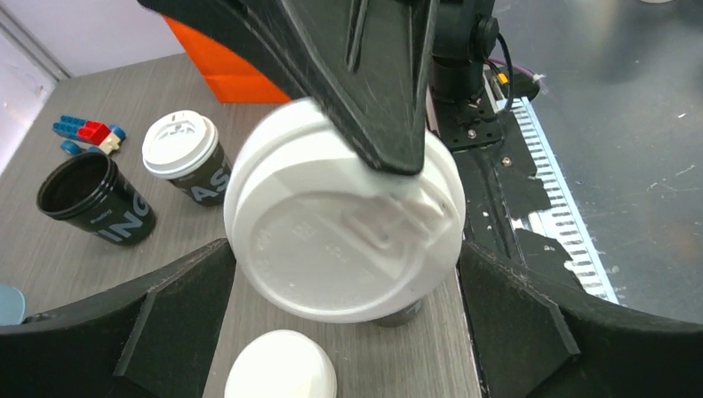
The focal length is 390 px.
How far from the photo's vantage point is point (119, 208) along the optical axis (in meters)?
0.442

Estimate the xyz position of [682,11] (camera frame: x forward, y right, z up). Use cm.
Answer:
(51.7, 44.8, 25.5)

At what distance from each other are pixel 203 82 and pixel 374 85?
643 mm

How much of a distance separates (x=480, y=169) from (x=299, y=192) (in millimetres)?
374

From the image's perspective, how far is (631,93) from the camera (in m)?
0.459

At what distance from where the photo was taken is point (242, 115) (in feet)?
1.965

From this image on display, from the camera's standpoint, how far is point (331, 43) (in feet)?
0.373

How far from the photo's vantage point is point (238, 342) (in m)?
0.391

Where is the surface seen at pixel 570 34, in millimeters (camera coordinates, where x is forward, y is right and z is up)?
(541, 310, 234)

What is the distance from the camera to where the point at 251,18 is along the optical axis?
0.125 meters

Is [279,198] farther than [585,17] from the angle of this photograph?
No

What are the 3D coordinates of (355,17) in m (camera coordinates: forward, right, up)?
(0.122, 0.001, 0.058)

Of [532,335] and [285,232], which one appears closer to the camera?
[532,335]

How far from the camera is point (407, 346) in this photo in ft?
1.163

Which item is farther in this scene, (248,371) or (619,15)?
(619,15)

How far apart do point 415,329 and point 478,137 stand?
0.240m

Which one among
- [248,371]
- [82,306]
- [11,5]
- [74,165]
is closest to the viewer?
[82,306]

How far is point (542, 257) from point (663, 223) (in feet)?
0.392

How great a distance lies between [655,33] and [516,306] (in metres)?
0.598

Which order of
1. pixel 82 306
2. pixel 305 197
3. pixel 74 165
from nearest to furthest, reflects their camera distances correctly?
pixel 82 306
pixel 305 197
pixel 74 165

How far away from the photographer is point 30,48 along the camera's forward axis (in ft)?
2.433

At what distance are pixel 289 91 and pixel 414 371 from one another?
0.973 ft

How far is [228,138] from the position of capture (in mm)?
572
